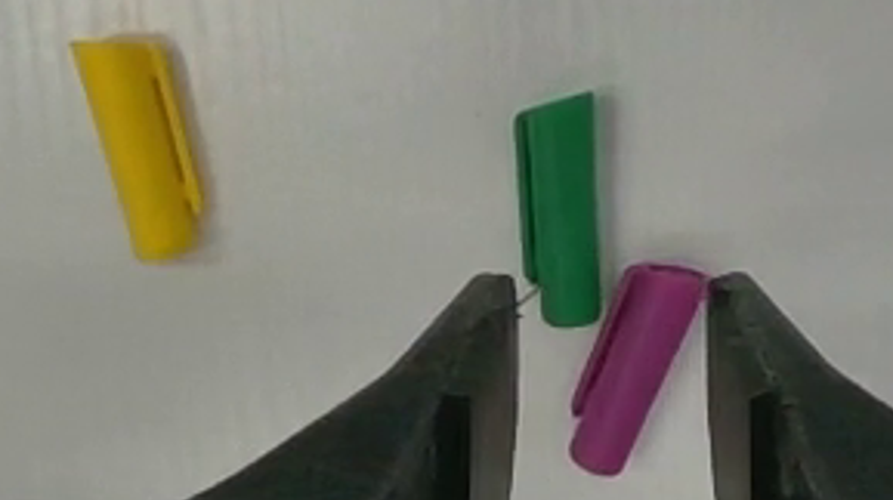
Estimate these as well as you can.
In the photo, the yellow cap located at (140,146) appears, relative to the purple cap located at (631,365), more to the left.
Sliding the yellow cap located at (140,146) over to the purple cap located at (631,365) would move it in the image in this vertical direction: down.
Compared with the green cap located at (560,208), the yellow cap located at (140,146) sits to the left in the photo.
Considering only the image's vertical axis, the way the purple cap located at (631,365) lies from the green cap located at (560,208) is down.
